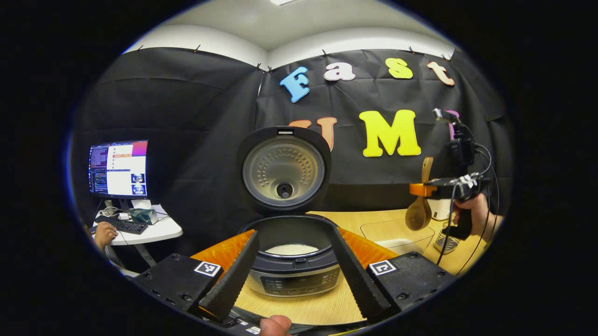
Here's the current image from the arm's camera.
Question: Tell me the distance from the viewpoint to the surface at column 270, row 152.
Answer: Depth: 309 mm.

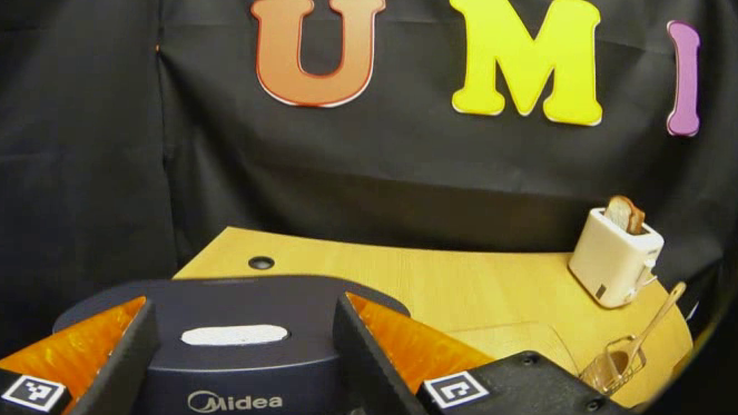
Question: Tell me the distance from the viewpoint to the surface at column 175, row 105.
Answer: Depth: 743 mm.

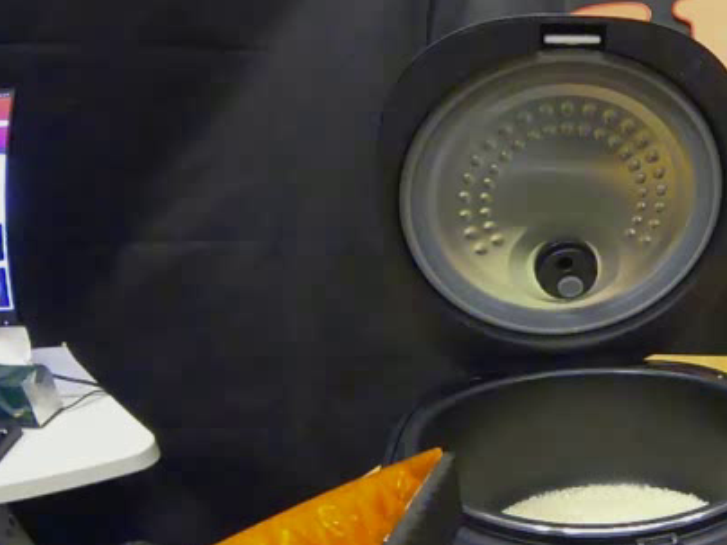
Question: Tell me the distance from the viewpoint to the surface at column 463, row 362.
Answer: Depth: 369 mm.

